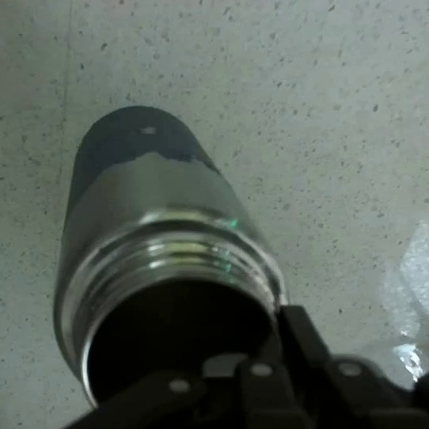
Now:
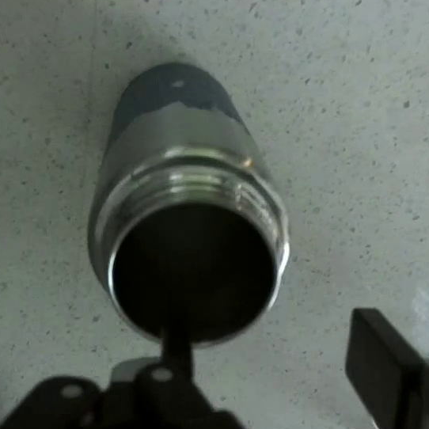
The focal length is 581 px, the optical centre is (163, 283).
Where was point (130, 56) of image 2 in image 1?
[106, 58]
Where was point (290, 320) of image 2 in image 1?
hidden
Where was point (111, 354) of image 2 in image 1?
hidden
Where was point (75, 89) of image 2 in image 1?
[51, 90]
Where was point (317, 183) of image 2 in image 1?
[288, 181]
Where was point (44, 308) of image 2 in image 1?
[23, 297]
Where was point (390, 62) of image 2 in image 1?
[361, 67]
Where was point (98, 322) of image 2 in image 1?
hidden
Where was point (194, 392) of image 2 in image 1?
on the gripper
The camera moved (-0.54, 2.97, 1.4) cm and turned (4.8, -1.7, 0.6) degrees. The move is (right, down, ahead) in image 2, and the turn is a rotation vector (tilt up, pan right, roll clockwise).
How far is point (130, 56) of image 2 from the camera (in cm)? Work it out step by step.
Match in image 1: (106, 58)
Lens distortion: small
With the camera's turn undone = (106, 58) rotated by (-4.8, 1.7, -0.6) degrees = (123, 113)
Parallax in y = 113 - 56 = 57 px
Pixels from centre = 113 - 283 = -170 px
Depth = (focal length * move down - pixels from centre * move ahead) / parallax = (581 * 2.97 - (-170) * 1.4) / 57 = (1725.57 - (-238)) / 57 = 1963.57 / 57 = 34.4 cm
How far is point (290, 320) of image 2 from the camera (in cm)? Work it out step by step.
Match in image 1: hidden, so can't triangulate
Depth by eye ≈ 44.1 cm
